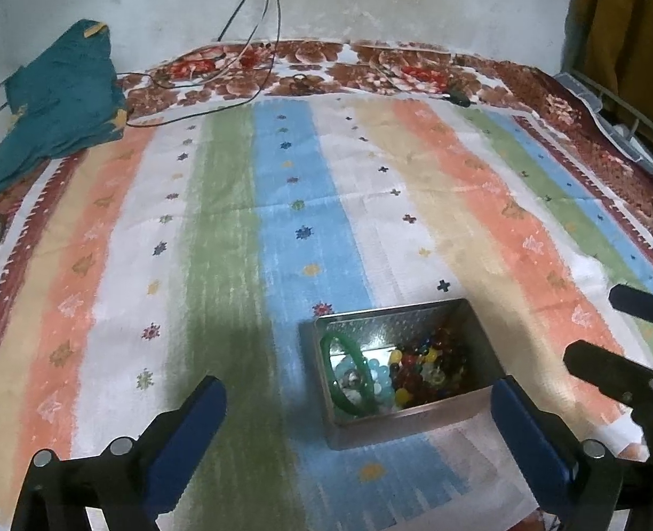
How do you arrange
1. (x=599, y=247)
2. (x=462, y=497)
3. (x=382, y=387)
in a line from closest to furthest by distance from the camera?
(x=462, y=497)
(x=382, y=387)
(x=599, y=247)

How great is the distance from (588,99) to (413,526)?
143.0 cm

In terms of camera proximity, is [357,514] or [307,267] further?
[307,267]

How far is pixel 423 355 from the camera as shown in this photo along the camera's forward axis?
30.1 centimetres

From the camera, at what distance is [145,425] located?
0.776 ft

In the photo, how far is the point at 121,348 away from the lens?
0.288 metres

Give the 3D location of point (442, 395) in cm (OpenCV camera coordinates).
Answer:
(10.7, 12.0, 27.4)

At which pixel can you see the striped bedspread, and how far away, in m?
(299, 215), 0.437 m

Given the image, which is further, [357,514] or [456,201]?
[456,201]

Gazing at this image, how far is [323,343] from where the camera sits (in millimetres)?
254

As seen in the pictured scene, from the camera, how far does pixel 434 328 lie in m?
0.298

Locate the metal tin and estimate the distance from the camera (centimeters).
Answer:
(406,420), 21.2 centimeters

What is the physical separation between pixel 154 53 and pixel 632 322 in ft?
4.439

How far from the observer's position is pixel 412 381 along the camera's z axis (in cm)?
28.5

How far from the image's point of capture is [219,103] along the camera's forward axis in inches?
27.28

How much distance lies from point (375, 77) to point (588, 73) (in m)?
0.924

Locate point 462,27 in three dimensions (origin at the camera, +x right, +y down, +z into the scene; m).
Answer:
(0.451, -0.858, 0.863)

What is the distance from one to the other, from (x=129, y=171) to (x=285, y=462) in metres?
0.542

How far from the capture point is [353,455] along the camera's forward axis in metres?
0.232
